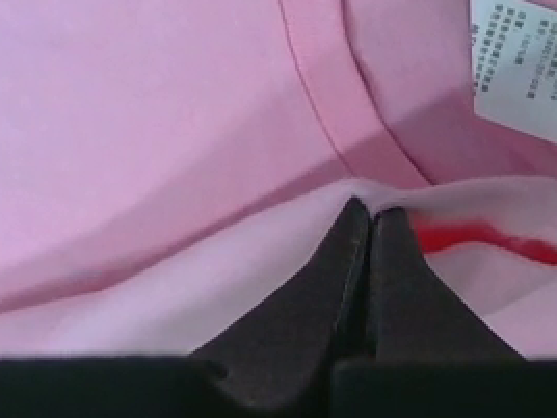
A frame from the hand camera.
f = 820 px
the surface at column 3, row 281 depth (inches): 13.7
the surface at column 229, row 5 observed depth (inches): 9.4
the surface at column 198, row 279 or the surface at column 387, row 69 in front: surface at column 387, row 69
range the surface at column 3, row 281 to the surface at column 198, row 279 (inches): 4.4
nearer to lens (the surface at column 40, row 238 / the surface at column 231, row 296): surface at column 231, row 296
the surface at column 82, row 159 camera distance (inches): 11.7
